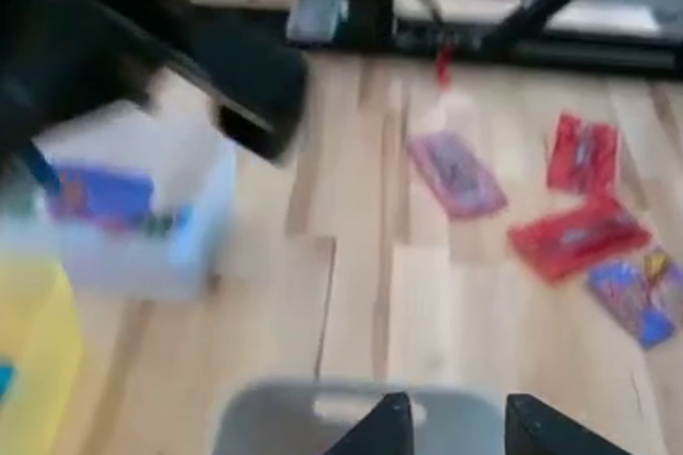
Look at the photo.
gripper lateral delta to the yellow bin seen at (2, 316): 26.9 cm left
forward reach from fingertips to the red candy packet seen at (572, 240): 37.8 cm
the purple-blue packet seen at (643, 288) side relative to gripper (left/right): Right
the red candy packet seen at (572, 240) L/R of the jaws: Right
